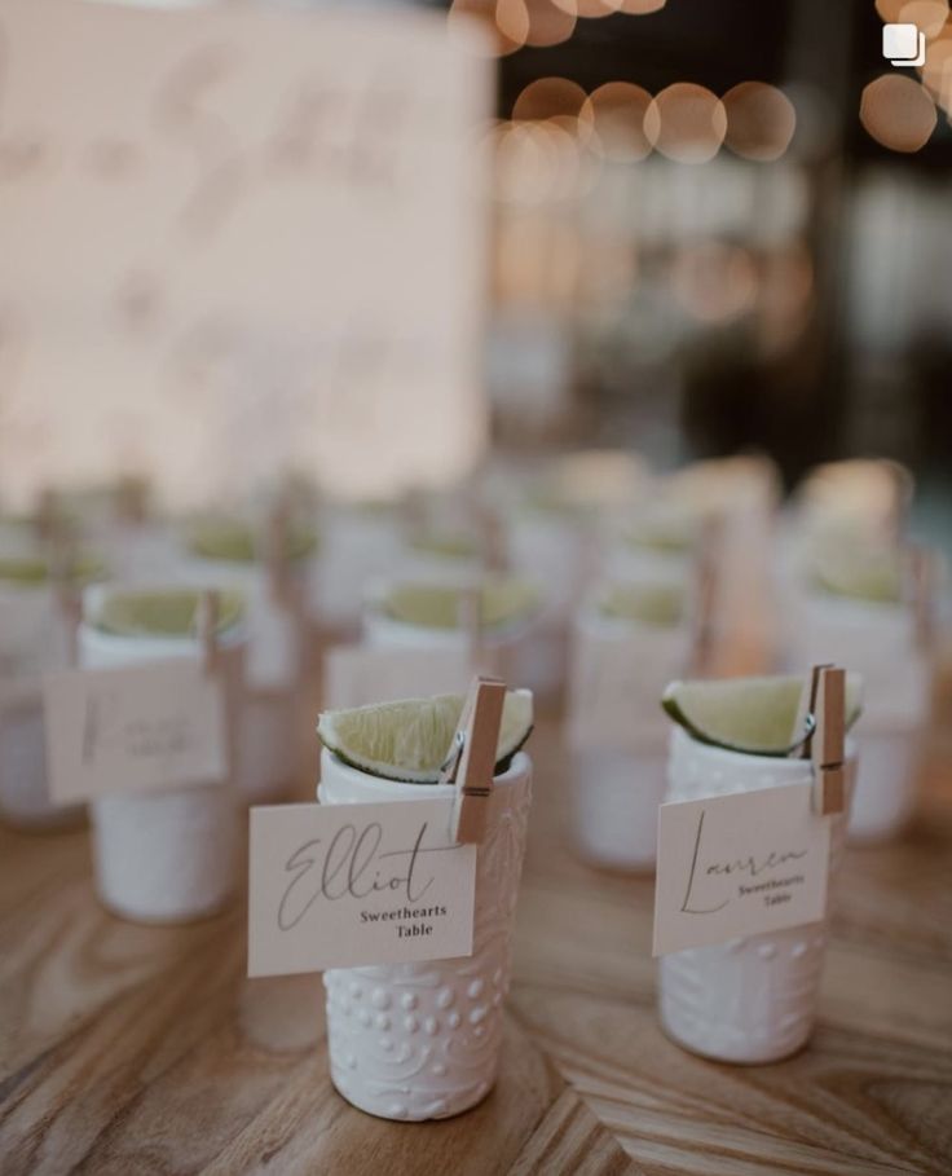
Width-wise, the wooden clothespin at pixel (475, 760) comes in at 1.0cm.
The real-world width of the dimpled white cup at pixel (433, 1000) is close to 4.1cm.
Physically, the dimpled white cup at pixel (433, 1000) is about 8.6cm in length.
